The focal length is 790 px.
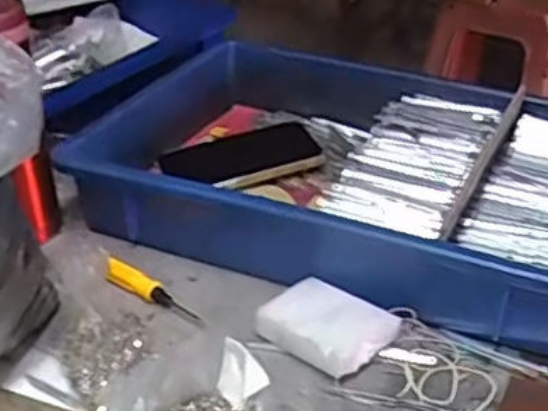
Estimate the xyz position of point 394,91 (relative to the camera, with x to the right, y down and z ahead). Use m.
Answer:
(0.113, -0.105, 0.740)

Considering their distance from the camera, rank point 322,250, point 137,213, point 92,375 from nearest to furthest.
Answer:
point 92,375
point 322,250
point 137,213

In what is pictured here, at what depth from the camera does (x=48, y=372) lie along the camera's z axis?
523mm

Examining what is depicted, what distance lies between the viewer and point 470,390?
49.9 cm

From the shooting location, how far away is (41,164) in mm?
621

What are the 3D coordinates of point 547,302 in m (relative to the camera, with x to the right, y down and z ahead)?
(0.176, 0.062, 0.494)

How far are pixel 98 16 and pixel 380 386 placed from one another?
55.3 cm

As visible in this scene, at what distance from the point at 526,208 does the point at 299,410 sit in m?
0.231

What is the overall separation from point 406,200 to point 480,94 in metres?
0.154

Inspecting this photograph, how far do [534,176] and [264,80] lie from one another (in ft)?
0.989

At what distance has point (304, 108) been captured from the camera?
2.626 ft

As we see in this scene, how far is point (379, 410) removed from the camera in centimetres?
49.1

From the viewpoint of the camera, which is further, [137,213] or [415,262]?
[137,213]

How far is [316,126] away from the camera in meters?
0.783

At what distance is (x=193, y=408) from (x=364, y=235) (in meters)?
0.160

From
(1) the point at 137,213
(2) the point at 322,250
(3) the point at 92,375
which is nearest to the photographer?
(3) the point at 92,375

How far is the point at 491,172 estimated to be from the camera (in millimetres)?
631

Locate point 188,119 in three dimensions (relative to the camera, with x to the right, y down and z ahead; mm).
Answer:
(-84, -84, 801)

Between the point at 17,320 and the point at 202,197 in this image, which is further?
the point at 202,197

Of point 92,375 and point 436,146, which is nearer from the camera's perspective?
point 92,375

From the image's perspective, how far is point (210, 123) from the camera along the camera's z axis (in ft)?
2.689

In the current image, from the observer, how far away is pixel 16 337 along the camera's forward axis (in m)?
0.514

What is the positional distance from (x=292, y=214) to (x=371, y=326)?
0.094m
